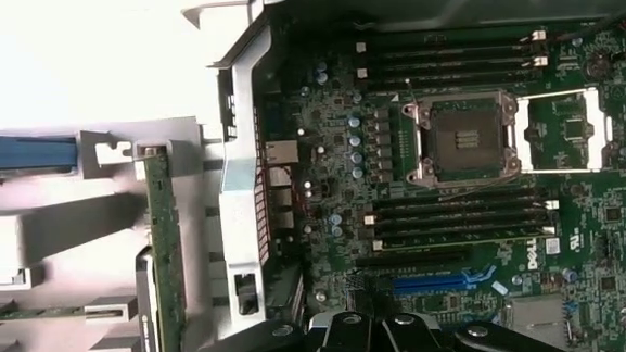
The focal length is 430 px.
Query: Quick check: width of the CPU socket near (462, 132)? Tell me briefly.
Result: The width of the CPU socket near (462, 132) is 8.1 centimeters.
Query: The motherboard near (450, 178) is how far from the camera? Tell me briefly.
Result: Relative to the camera, the motherboard near (450, 178) sits at a depth of 35.3 centimeters.
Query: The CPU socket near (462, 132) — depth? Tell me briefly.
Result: The depth of the CPU socket near (462, 132) is 35.2 centimeters.
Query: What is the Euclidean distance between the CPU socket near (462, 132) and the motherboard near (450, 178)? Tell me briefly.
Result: Between the CPU socket near (462, 132) and the motherboard near (450, 178), the distance is 4.0 centimeters.
